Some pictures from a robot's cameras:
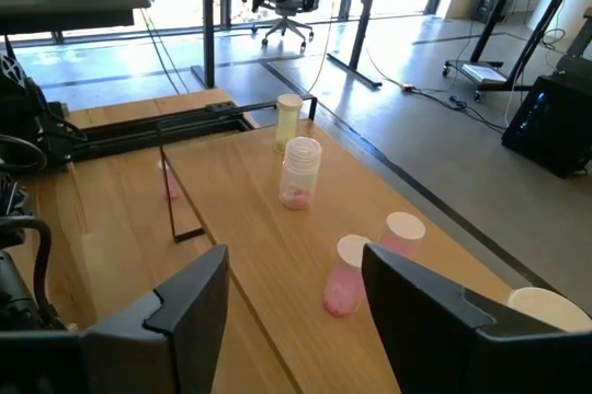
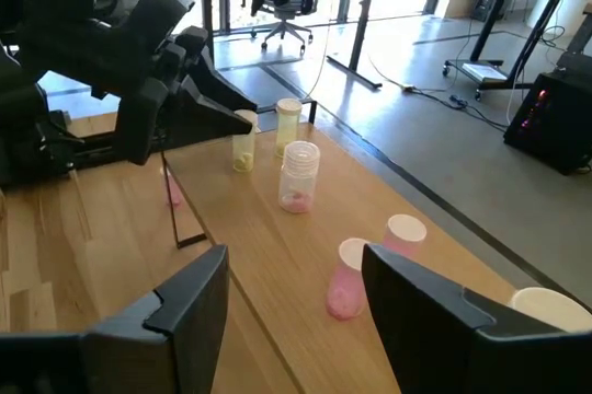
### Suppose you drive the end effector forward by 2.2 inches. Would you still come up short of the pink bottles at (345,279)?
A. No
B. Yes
B

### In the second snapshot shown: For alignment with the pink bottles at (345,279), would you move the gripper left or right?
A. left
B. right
B

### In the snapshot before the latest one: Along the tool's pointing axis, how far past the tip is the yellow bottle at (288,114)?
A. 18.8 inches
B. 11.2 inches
B

